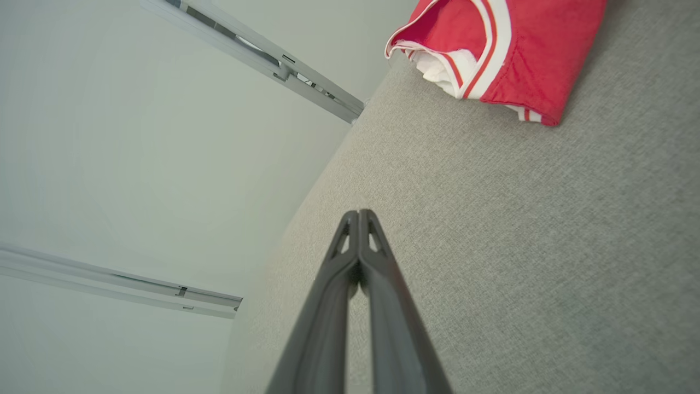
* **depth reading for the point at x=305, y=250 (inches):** 16.6
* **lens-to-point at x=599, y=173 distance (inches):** 5.6
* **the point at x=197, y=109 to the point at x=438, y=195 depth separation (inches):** 19.6
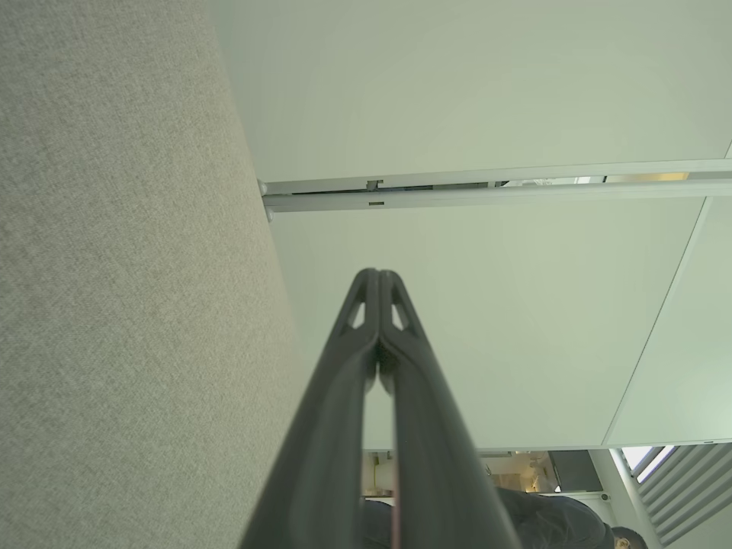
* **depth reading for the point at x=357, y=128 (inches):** 28.2
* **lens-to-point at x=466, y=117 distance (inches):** 26.7
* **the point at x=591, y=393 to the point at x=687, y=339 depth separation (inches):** 6.1
